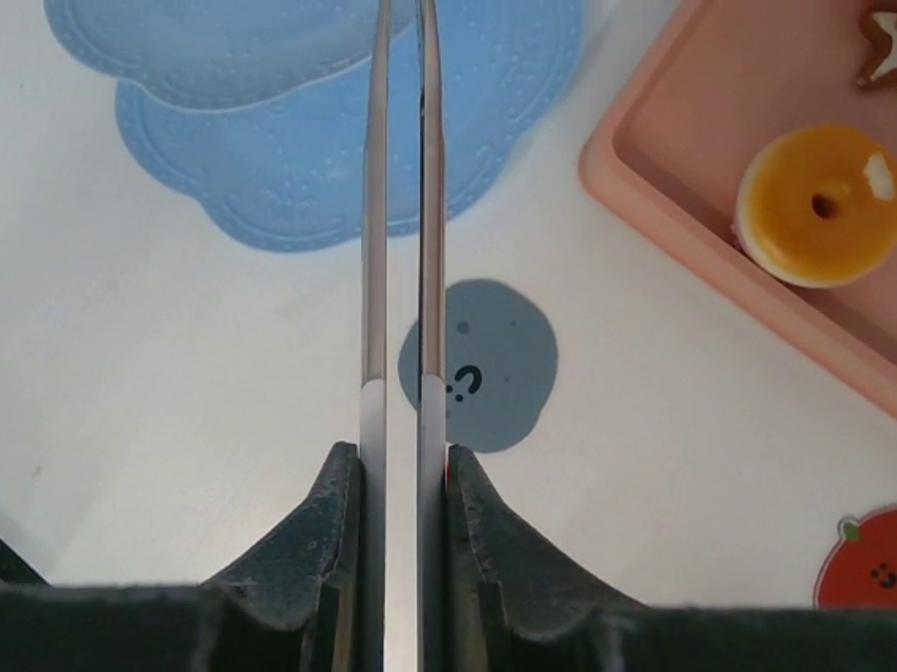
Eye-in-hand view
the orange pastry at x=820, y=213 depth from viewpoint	30 cm.
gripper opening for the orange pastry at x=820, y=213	7 cm.
